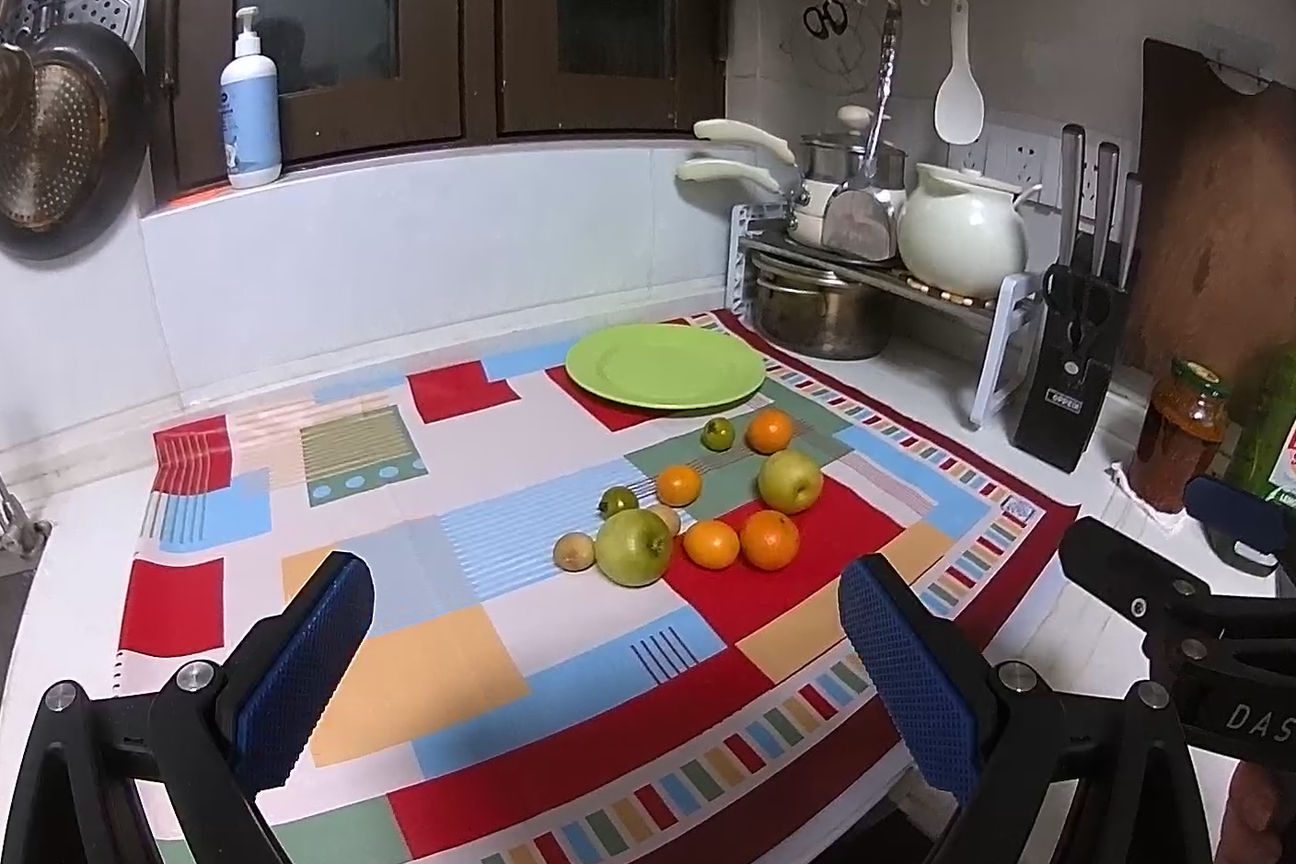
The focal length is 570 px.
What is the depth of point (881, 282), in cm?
57.0
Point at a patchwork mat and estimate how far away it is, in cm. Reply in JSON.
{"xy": [446, 654], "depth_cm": 30.0}
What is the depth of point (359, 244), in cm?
53.1
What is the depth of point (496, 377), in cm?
62.8
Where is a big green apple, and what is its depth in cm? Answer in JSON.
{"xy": [632, 547], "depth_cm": 33.6}
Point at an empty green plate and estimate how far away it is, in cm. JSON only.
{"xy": [665, 366], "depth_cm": 64.9}
